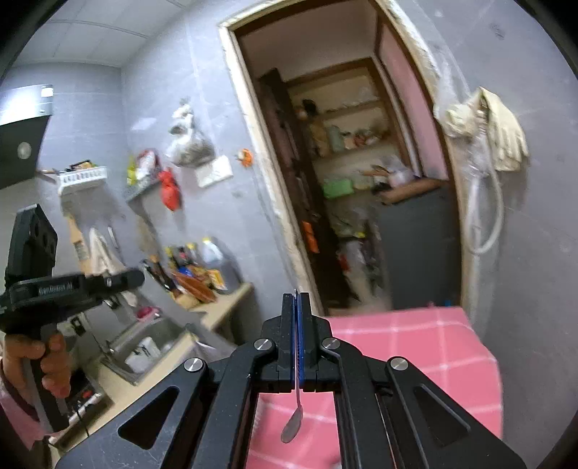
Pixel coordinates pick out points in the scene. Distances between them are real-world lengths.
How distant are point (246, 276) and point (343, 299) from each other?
3.613 ft

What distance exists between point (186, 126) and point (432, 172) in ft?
5.038

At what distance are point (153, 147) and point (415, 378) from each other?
4.062ft

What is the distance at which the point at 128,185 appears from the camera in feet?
2.877

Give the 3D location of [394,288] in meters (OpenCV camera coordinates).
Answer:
(0.612, 0.266, 1.189)

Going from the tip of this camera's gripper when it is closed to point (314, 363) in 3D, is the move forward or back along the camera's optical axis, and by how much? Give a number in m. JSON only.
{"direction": "back", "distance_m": 0.057}

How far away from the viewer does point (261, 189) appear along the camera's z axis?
824 millimetres

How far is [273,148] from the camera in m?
0.826

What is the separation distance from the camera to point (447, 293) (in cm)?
107.9

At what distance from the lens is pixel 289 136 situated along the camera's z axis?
148.4 cm

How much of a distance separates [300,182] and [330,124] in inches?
30.74

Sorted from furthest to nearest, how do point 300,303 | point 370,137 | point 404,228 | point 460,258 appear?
point 370,137 > point 404,228 > point 460,258 > point 300,303

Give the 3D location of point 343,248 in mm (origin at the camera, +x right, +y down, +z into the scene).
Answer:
(433, 43, 1778)

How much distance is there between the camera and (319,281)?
1.008 meters

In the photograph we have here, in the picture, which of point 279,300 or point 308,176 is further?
point 308,176

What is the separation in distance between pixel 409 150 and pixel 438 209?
87.7cm

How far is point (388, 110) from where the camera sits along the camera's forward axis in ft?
5.009

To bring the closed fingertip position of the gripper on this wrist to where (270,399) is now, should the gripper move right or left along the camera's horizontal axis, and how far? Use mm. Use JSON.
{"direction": "left", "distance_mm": 39}

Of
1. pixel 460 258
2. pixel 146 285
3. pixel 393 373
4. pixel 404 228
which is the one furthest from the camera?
pixel 404 228

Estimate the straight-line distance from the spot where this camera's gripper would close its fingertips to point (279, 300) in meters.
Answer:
0.858

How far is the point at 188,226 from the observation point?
976mm

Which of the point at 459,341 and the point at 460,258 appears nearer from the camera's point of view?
the point at 459,341

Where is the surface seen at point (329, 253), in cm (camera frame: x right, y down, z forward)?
(29.3, 7.4, 164.7)

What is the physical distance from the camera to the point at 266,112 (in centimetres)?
83.2

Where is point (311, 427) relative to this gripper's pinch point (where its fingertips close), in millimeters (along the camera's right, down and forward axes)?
(34, 268, 142)

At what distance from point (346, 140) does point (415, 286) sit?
1379mm

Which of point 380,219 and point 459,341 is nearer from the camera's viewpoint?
point 459,341
